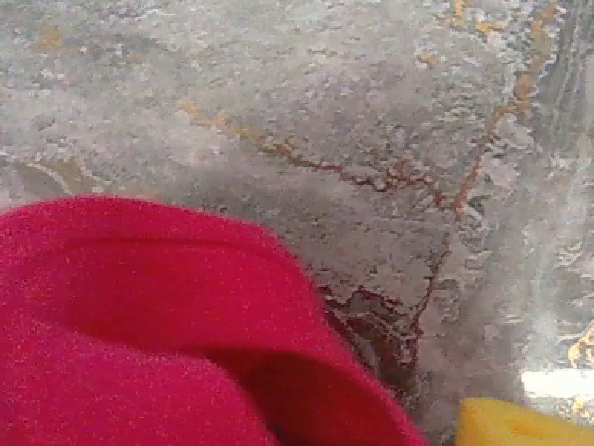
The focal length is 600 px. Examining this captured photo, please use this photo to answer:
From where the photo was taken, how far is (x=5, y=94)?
17.9cm

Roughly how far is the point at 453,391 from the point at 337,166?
0.07 metres

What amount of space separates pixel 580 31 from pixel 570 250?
0.05m

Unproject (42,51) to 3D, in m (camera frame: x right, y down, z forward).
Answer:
(-0.070, -0.047, 0.167)

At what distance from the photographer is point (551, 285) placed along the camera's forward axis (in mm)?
130

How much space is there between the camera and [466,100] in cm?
12.3

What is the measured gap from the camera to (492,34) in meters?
0.12

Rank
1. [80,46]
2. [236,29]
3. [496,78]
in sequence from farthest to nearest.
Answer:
1. [80,46]
2. [236,29]
3. [496,78]

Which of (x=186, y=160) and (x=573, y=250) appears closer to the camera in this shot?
(x=573, y=250)

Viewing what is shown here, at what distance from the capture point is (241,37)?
0.459 ft

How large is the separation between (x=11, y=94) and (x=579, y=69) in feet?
0.50

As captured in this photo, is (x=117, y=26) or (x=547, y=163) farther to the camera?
(x=117, y=26)

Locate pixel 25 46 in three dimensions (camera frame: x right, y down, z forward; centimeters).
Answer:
(-7.6, -4.9, 16.9)

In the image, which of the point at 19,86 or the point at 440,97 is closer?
the point at 440,97

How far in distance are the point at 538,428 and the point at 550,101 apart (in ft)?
0.22

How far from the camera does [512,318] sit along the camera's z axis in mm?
137

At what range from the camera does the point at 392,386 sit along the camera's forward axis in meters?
0.16

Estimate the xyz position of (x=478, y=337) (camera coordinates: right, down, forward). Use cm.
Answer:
(4.4, 2.8, 14.2)

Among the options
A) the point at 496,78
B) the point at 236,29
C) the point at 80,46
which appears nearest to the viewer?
the point at 496,78

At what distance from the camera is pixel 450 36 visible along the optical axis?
12.0 centimetres

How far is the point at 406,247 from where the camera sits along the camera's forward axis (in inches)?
5.59

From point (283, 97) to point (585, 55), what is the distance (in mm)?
66
